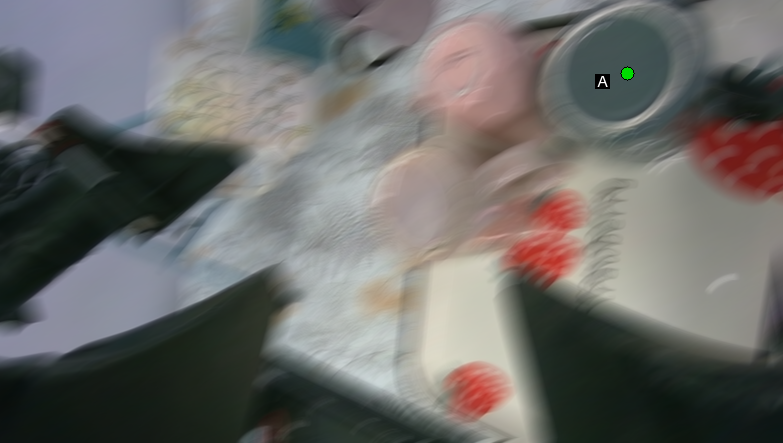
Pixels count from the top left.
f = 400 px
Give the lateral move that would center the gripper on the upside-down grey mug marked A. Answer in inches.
Right by 5.0 inches.
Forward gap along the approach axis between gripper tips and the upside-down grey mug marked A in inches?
About 4.8 inches.
